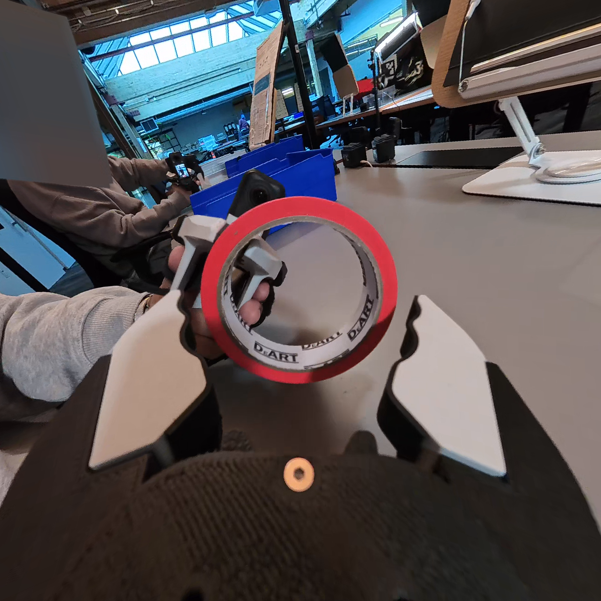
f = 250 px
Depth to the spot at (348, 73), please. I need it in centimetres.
~228.3 centimetres
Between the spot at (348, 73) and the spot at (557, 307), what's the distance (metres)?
~2.942 metres
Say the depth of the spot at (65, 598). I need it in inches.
~1.4 inches
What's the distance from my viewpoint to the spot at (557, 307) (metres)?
~0.197 metres
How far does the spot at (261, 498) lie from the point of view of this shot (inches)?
~1.8 inches
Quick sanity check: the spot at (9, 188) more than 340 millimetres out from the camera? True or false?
True
